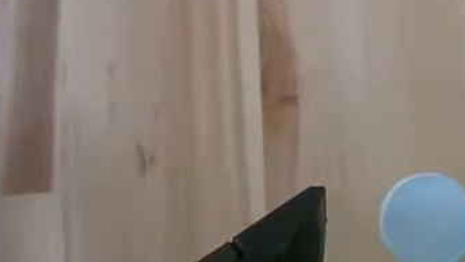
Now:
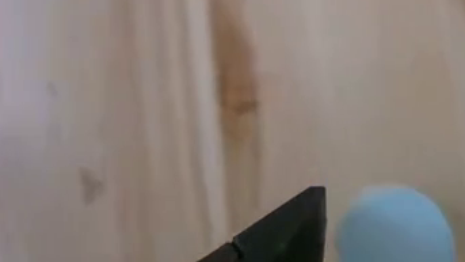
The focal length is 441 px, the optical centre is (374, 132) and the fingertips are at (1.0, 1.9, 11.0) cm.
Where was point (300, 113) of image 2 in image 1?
[334, 107]
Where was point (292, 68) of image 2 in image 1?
[329, 68]
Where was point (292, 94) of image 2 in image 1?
[328, 90]
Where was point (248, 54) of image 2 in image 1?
[291, 54]
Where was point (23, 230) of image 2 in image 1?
[83, 196]
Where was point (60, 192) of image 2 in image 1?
[118, 164]
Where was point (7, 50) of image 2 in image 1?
[74, 36]
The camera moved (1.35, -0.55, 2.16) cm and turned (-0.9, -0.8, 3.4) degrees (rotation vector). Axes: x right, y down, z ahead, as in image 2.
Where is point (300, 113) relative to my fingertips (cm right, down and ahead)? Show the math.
Match in image 1: (334, 107)
Lens distortion: small
Corrected for the turn = (334, 107) rotated by (0.9, 0.8, -3.4) degrees = (339, 102)
Shift in x = 339 − 300 = 39 px
Pixels from centre = 339 − 374 = -35 px
Depth = (focal length × move right − pixels from centre × move ahead) ÷ shift = (441 × 1.35 − (-35) × 2.16) ÷ 39 = (595.35 − (-75.6)) ÷ 39 = 670.95 ÷ 39 = 17.2 cm
Right of the camera = (x − centre x) × depth ÷ focal length = (300 − 374) × 17.2 ÷ 441 = -2.9 cm
Down from the camera = (y − centre y) × depth ÷ focal length = (113 − 132) × 17.2 ÷ 441 = -0.7 cm
From the fingertips = (right, down, depth) − fingertips = (-2.9, -0.7, 17.2) − (1.0, 1.9, 11.0) = (-3.9, -2.6, 6.2) cm
Would closing now pinch that exact spot? no
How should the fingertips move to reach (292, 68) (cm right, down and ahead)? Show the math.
Match in image 1: (329, 68)
Lens distortion: small
Corrected for the turn = (329, 68) rotated by (0.9, 0.8, -3.4) degrees = (331, 64)
Shift in x = 331 − 292 = 39 px
Pixels from centre = 331 − 374 = -43 px
Depth = (focal length × move right − pixels from centre × move ahead) ÷ shift = (441 × 1.35 − (-43) × 2.16) ÷ 39 = (595.35 − (-92.88)) ÷ 39 = 688.23 ÷ 39 = 17.6 cm
Right of the camera = (x − centre x) × depth ÷ focal length = (292 − 374) × 17.6 ÷ 441 = -3.3 cm
Down from the camera = (y − centre y) × depth ÷ focal length = (68 − 132) × 17.6 ÷ 441 = -2.6 cm
From the fingertips = (right, down, depth) − fingertips = (-3.3, -2.6, 17.6) − (1.0, 1.9, 11.0) = (-4.3, -4.5, 6.6) cm
Would closing now pinch that exact spot? no
